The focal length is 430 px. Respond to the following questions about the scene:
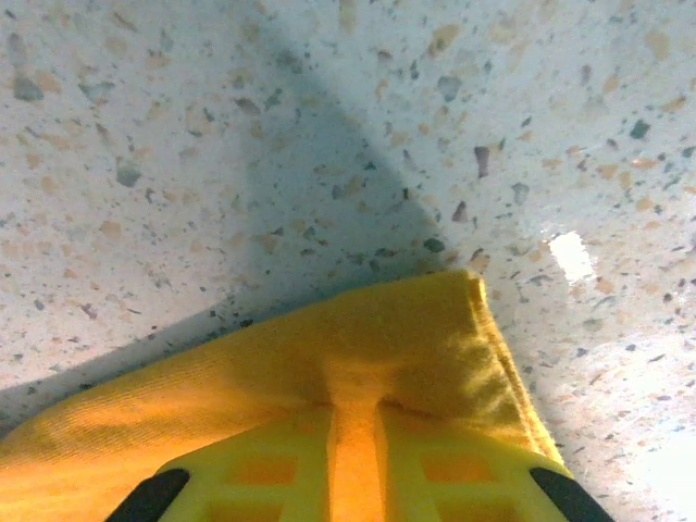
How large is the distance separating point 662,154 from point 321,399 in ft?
0.230

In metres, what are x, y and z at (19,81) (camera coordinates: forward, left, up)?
(0.061, 0.047, 0.026)

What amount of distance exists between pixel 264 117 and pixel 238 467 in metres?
0.054

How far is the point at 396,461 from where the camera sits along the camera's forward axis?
66 mm

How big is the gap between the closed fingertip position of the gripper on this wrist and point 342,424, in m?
0.006

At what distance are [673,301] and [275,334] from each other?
71mm

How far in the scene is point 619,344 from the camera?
79mm

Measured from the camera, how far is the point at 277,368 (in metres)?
0.079

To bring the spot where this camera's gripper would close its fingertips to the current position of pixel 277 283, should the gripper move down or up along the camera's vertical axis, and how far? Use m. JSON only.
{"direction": "up", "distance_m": 0.031}

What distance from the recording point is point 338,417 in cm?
8.7

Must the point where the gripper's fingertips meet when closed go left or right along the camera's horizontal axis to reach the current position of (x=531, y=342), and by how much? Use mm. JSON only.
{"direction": "right", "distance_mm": 33}

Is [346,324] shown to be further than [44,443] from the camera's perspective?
No

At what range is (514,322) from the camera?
7.8 centimetres

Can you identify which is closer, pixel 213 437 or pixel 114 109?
pixel 114 109

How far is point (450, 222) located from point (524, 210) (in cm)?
1.2

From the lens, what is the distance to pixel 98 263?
7.6 cm

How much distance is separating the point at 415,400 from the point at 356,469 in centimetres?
2.7

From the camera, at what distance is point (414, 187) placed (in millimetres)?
66

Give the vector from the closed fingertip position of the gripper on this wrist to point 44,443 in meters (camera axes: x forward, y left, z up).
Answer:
(0.002, 0.070, -0.005)

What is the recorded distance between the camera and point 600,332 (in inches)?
3.07

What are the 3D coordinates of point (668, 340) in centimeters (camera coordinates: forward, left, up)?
(7.8, -5.9, -1.4)

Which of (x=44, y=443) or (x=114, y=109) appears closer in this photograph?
(x=114, y=109)

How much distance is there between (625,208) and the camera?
2.57 inches

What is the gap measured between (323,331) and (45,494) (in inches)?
3.68

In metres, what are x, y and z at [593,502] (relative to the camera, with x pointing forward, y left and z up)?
(0.055, -0.032, -0.031)
